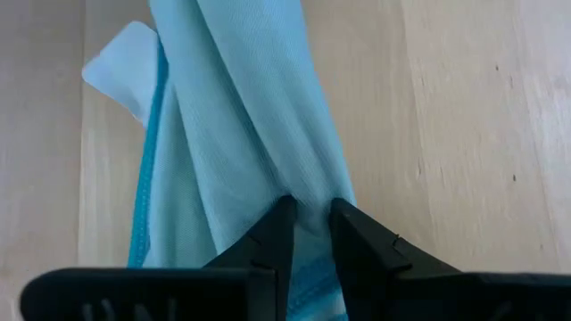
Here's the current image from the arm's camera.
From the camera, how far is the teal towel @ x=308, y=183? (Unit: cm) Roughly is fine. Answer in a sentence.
Measured from the camera, the teal towel @ x=308, y=183 is 10cm away.
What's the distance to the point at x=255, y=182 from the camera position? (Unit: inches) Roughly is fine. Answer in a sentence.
The point at x=255, y=182 is at a depth of 4in.
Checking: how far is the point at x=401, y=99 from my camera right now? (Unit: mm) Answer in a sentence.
From the viewpoint of this photo, the point at x=401, y=99 is 114mm away.
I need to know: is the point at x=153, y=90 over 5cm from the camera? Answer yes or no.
Yes
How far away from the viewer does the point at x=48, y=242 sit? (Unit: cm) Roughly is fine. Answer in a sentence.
The distance from the camera to the point at x=48, y=242 is 11cm.
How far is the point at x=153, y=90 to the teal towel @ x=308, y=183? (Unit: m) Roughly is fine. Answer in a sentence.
The teal towel @ x=308, y=183 lies at a distance from the point at x=153, y=90 of about 0.07m.
